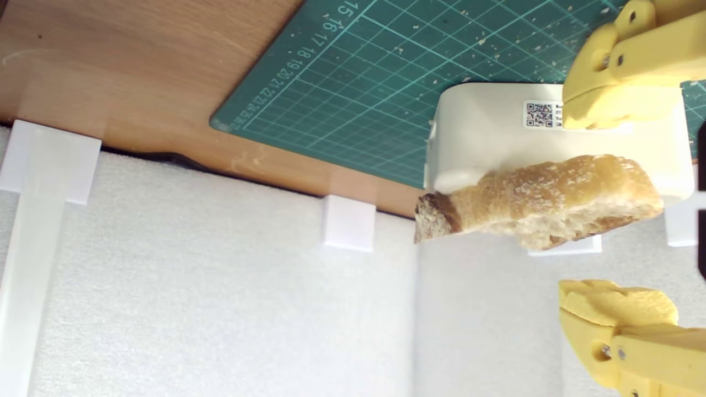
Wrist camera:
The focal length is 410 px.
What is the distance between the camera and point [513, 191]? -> Its depth is about 0.200 metres.
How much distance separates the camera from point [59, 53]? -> Close to 0.259 metres.
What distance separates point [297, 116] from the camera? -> About 0.306 metres from the camera.
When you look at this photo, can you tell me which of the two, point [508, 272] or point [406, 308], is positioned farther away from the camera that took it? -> point [406, 308]
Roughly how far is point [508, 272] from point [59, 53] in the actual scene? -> About 0.467 metres apart.
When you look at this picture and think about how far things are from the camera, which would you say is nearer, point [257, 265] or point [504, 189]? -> Point [504, 189] is nearer.
